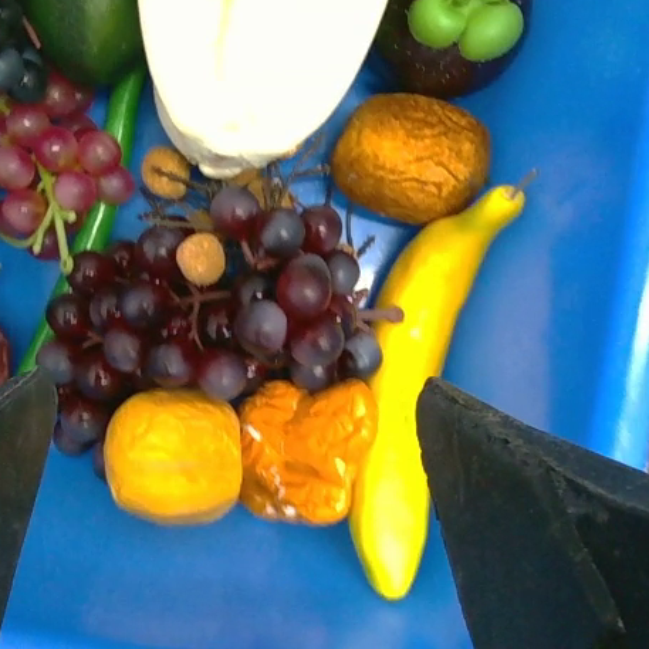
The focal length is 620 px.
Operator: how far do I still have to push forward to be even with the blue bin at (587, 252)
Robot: 5.7 cm.
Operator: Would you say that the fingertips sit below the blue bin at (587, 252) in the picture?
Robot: Yes.
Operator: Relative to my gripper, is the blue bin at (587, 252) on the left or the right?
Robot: Right.
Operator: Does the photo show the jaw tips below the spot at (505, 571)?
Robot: No.
